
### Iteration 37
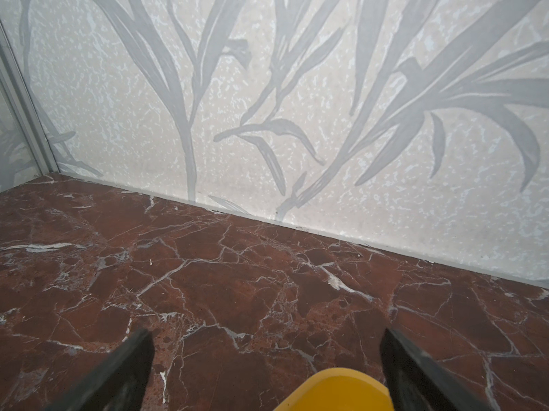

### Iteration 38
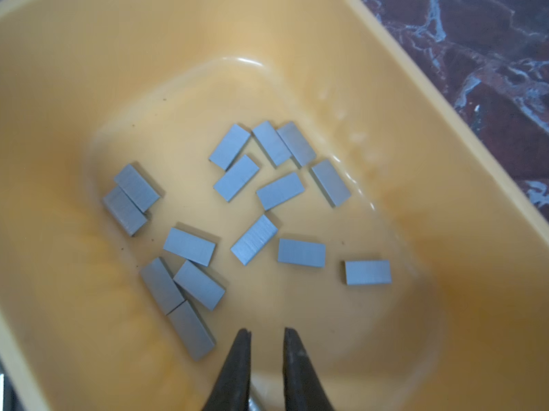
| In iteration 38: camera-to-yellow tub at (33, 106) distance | 102 millimeters |
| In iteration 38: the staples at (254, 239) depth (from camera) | 136 millimeters |

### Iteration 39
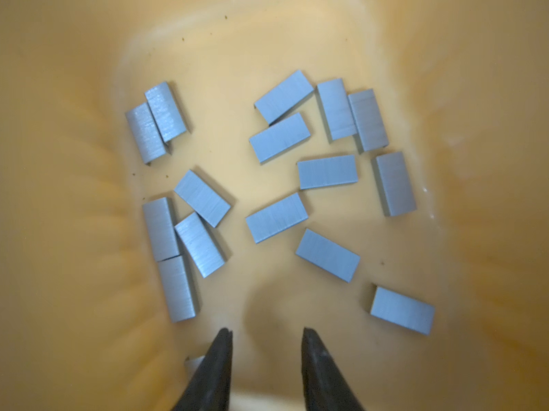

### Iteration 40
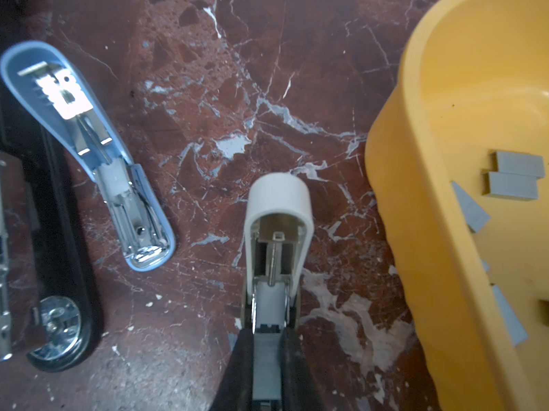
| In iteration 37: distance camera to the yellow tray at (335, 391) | 195 millimeters |
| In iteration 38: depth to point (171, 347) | 120 millimeters |
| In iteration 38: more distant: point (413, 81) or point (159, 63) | point (159, 63) |
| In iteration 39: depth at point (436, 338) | 109 millimeters |
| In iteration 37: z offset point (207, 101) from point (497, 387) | 161 millimeters |
